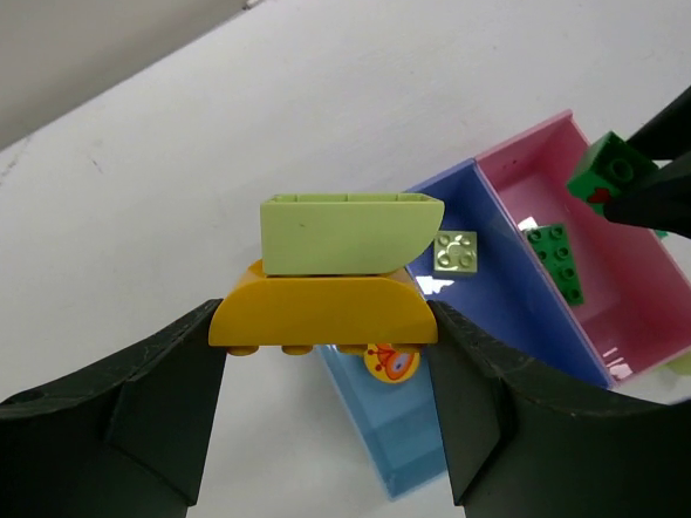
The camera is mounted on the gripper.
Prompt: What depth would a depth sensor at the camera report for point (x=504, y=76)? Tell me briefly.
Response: Judging by eye, point (x=504, y=76) is 0.397 m from the camera.

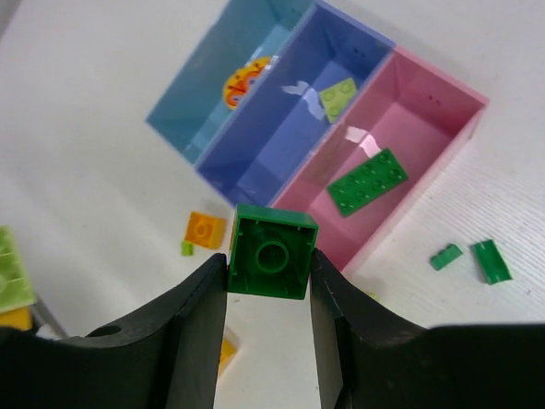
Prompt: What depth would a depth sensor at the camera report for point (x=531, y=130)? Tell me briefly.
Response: Judging by eye, point (x=531, y=130) is 0.277 m from the camera.

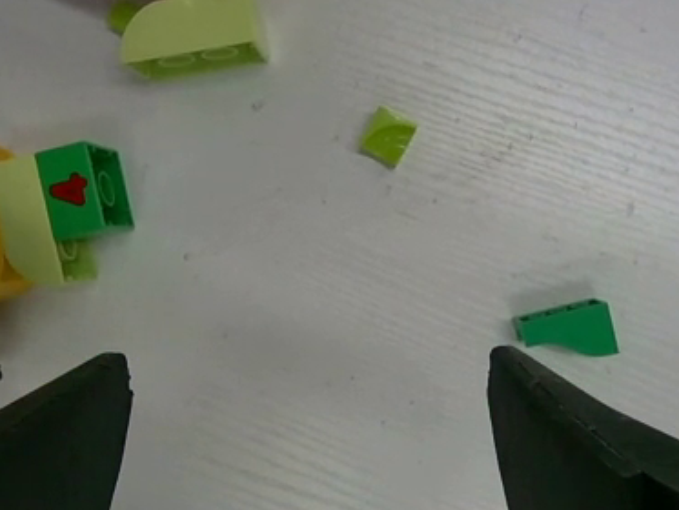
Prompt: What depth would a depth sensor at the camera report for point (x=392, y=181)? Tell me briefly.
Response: Judging by eye, point (x=392, y=181) is 0.274 m from the camera.

